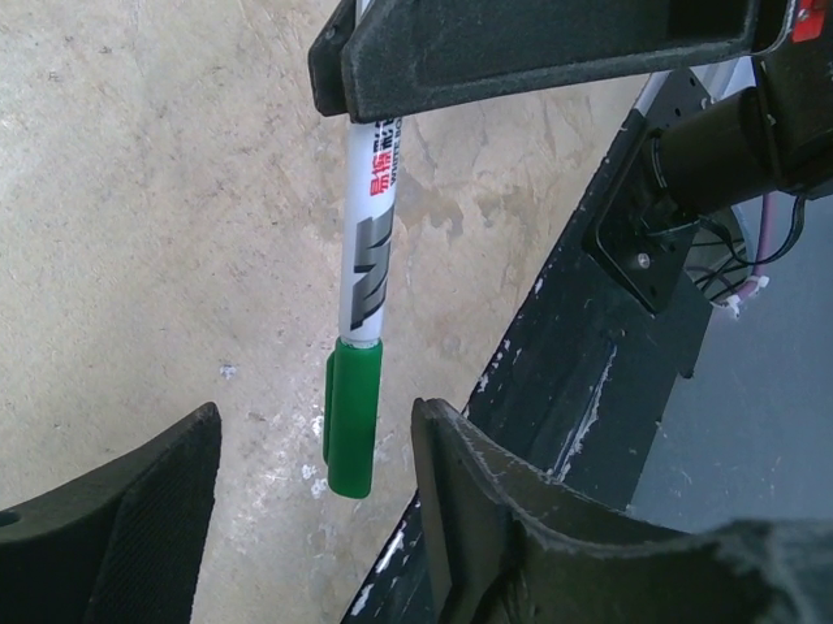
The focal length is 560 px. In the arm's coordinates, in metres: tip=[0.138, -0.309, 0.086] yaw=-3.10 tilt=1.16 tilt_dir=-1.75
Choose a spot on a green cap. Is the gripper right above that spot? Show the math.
Green cap: pixel (353, 373)
Where the gripper would land: (326, 408)
Gap right in the picture ≈ -0.006 m, after correcting for the viewing angle (in raw pixels, the point is right of the landing spot)
Gap up in the picture ≈ 0.004 m
Picture right, in the arm's axes = (cos(yaw), sin(yaw)) = (cos(-3.10), sin(-3.10)) = (-0.999, -0.042)
Picture up, in the arm's axes = (-sin(yaw), cos(yaw)) = (0.042, -0.999)
Move = gap right × picture right + gap up × picture up = -0.006 × (-0.999, -0.042) + 0.004 × (0.042, -0.999) = (0.006, -0.004) m
New position = tip + move = (0.138, -0.309) + (0.006, -0.004) = (0.144, -0.313) m
Distance to move = √(0.006² + (-0.004)²) = 0.007 m
Lined up (within 0.02 m)? 0.007 < 0.02, so yes
